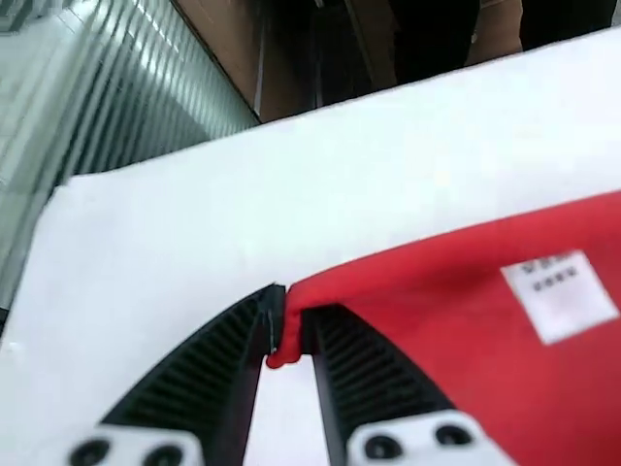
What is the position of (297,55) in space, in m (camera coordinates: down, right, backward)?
(-0.647, -0.048, -1.619)

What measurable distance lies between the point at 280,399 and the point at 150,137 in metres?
0.640

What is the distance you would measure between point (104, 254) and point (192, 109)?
0.567m

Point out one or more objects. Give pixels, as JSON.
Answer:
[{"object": "red shirt", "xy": [467, 331]}]

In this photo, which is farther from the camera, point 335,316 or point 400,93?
point 400,93

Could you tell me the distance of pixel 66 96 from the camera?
0.673 m

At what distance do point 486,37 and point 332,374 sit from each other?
133.0cm

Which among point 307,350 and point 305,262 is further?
point 305,262

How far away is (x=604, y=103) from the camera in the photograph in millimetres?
357

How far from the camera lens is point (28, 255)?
1.689ft

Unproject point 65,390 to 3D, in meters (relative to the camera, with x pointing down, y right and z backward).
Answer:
(0.149, -0.229, -0.410)

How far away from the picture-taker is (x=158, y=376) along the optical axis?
9.3cm

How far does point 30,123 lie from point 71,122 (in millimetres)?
69

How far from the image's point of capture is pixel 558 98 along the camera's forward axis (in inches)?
14.69

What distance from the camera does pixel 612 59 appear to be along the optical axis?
37.2 cm

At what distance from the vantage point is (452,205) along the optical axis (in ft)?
1.184

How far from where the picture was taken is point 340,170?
0.417 m

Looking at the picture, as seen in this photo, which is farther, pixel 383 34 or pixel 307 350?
pixel 383 34
